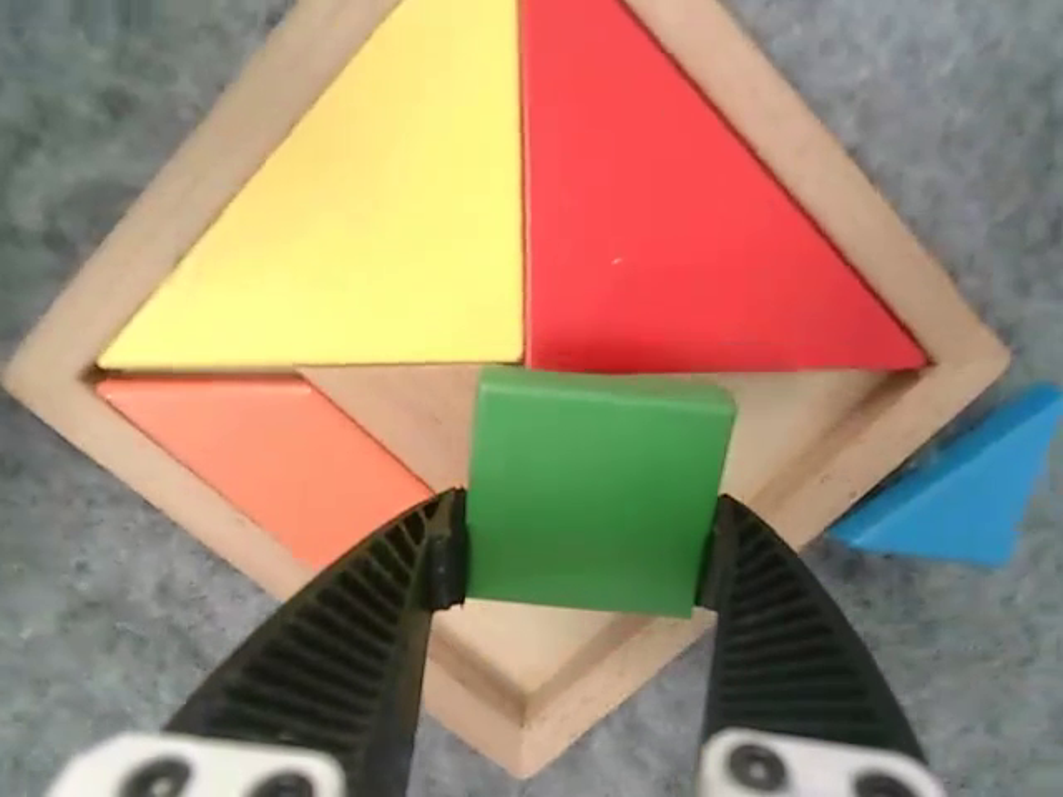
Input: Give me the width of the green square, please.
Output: 35 mm
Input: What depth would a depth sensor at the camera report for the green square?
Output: 110 mm
